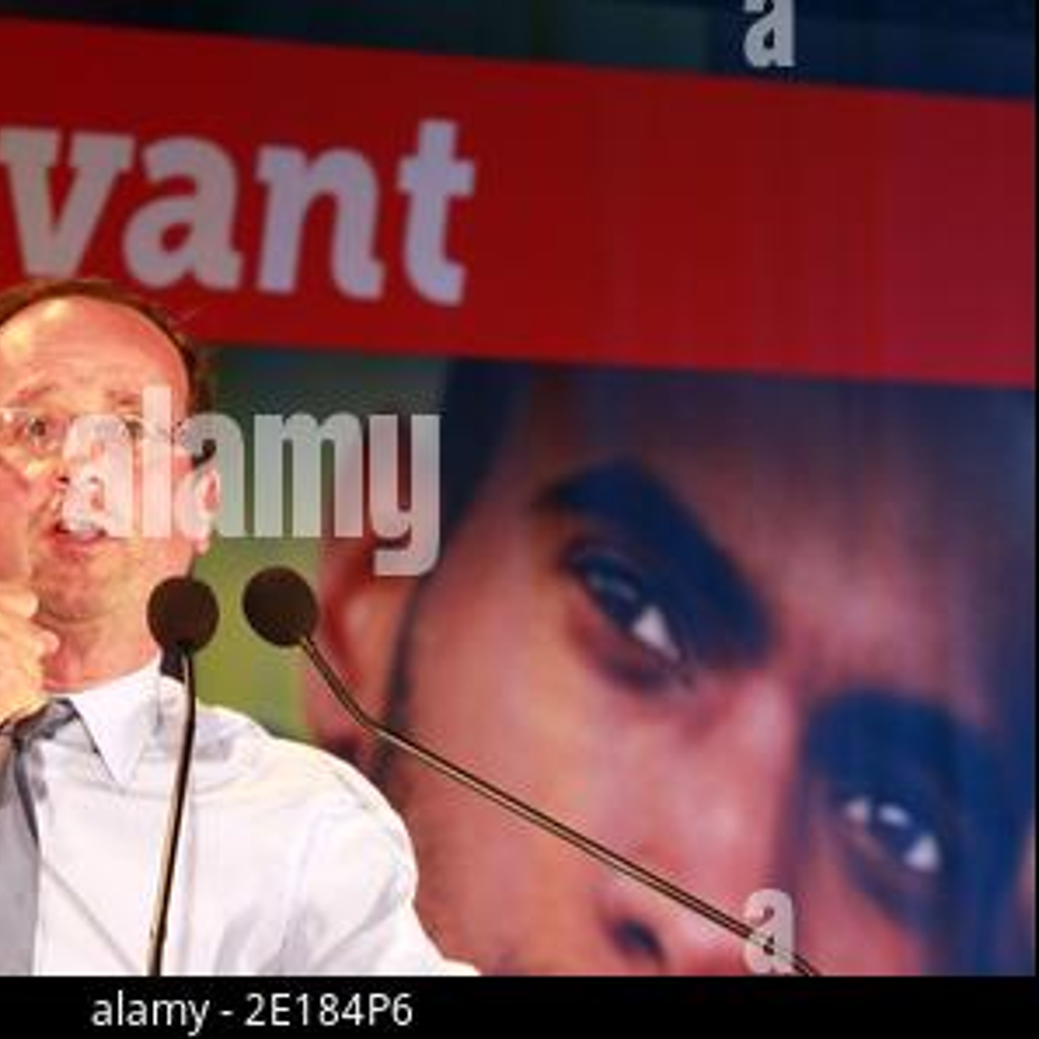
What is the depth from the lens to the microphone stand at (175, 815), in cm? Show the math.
Edges: (192, 654), (159, 975)
Actual size parallel to the image plane: about 29.7 cm
Size in the image = sqrt((192 - 159)^2 + (975 - 654)^2) = 323 px
Focal length: about 2600 px
Depth = focal length * actual size / size in the image = 2600 * 29.7 / 323 = 239.1 cm
